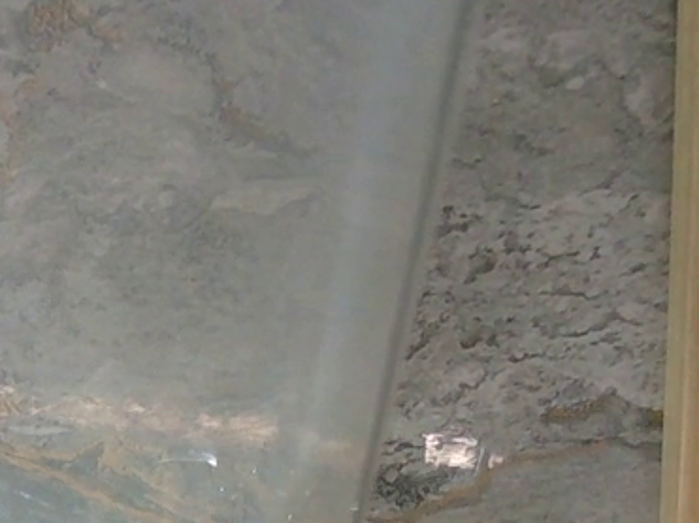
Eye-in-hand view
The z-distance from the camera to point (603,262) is 10.8 centimeters.
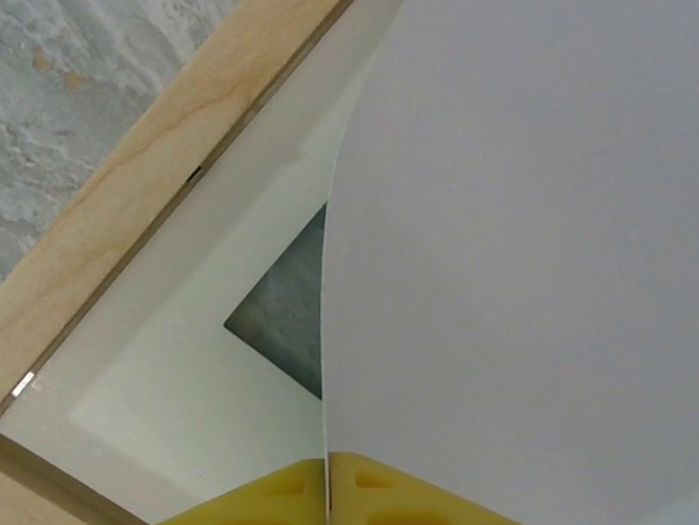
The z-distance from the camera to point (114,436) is 13.0 centimeters.
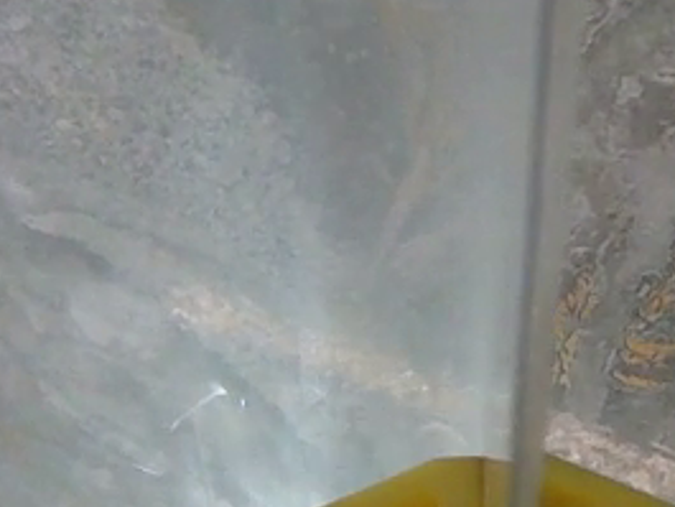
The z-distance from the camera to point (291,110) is 16.8 centimeters.
